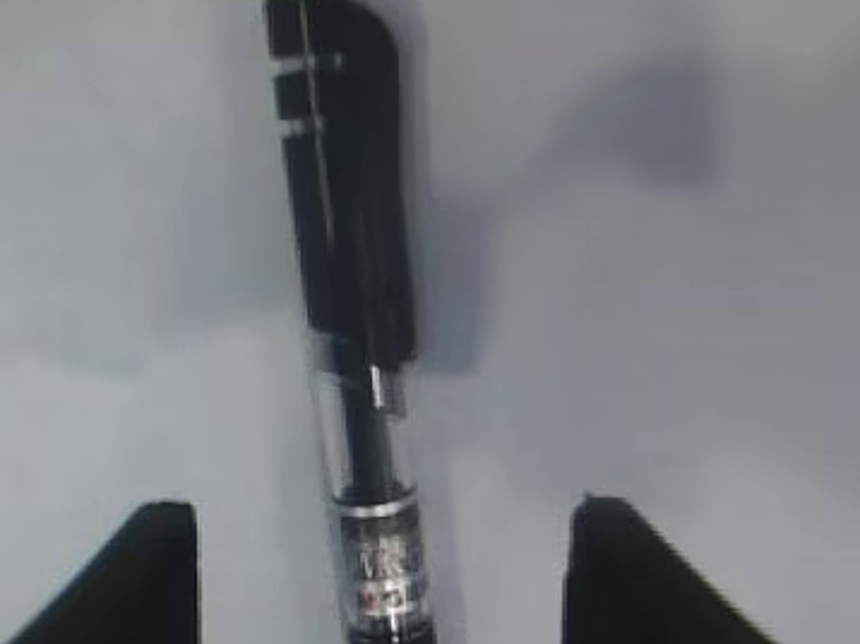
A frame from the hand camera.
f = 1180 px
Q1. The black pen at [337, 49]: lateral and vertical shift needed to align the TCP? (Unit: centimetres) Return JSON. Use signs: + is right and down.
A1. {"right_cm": -0.6, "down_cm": -4.6}

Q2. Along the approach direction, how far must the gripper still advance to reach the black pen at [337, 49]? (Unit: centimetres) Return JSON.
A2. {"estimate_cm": 4.6}

